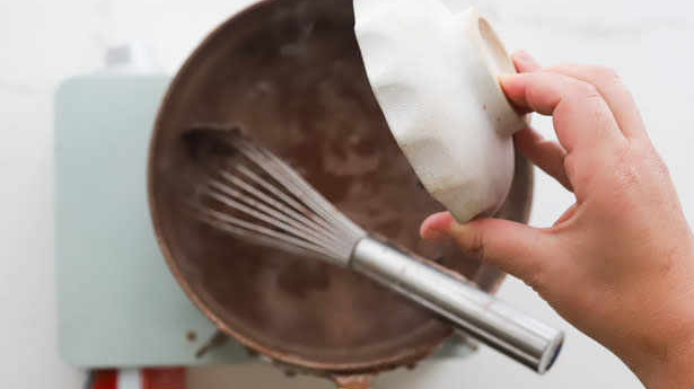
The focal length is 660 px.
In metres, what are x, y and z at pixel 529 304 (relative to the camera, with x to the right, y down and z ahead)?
(0.17, 0.10, 0.62)

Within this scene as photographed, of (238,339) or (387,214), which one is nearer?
(238,339)

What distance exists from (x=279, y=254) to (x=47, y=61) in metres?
0.31

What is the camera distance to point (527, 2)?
66cm

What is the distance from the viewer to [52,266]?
63 centimetres

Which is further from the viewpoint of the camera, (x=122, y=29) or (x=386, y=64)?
(x=122, y=29)

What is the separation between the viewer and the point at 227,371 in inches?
24.5

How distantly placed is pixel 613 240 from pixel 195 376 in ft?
1.39

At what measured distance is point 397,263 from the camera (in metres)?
0.48

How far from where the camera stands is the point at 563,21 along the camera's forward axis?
0.66m

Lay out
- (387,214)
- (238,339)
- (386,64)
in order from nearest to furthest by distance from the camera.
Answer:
(386,64) < (238,339) < (387,214)

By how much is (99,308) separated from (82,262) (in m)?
0.04

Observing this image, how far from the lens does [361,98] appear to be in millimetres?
586

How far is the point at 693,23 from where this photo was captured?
670 millimetres

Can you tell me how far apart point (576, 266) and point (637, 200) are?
0.05 meters

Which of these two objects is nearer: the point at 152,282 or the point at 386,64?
the point at 386,64

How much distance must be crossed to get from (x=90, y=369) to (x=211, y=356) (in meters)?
0.11

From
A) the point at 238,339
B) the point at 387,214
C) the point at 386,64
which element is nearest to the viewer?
the point at 386,64

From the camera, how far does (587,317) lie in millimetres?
353

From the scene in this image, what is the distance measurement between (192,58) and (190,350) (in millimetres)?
240

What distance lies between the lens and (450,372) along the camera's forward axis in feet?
2.06

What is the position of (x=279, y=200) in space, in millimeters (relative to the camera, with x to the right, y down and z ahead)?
(-59, 5, 575)

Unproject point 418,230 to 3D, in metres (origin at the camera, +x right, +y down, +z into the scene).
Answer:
(0.06, 0.03, 0.57)
